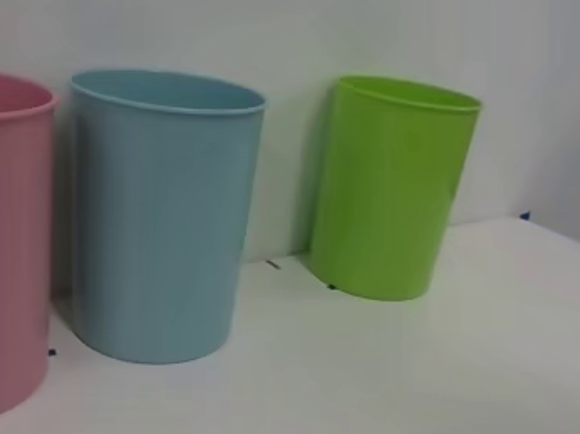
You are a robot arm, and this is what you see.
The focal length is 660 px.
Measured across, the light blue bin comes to 0.142 metres.
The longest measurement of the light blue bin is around 0.267 metres.
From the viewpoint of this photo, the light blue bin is 0.500 metres away.
